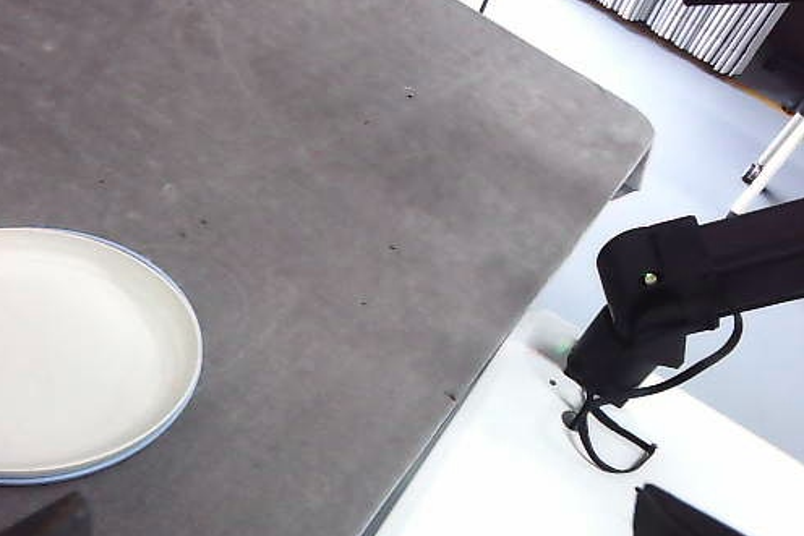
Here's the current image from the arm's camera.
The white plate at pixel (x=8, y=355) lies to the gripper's left.
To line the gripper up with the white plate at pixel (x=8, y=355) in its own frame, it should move 230 mm to the left and 109 mm down.
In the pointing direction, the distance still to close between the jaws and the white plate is 335 mm.
